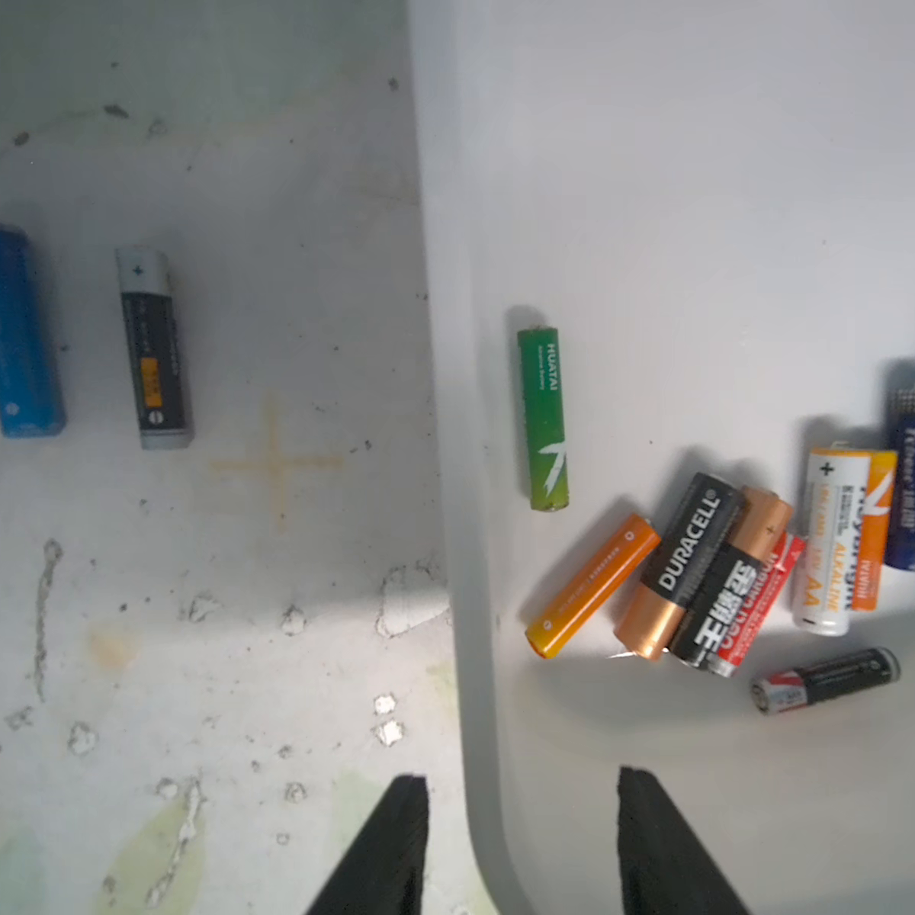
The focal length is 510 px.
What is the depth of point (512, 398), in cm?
13.2
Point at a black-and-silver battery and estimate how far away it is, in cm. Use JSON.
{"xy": [158, 386], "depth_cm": 11.7}
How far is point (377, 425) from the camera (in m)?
0.132
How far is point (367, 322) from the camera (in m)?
0.128
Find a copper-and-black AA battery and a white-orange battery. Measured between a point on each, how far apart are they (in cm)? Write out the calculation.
Copper-and-black AA battery: at (733, 576), depth ≈ 13.5 cm
White-orange battery: at (835, 465), depth ≈ 13.6 cm
Offset across the image ≈ 3.9 cm
Depth offset = 13.6 − 13.5 = 0.1 cm
Distance = √(offset across the image² + depth offset²) = √(3.9² + 0.1²) = 3.9 cm
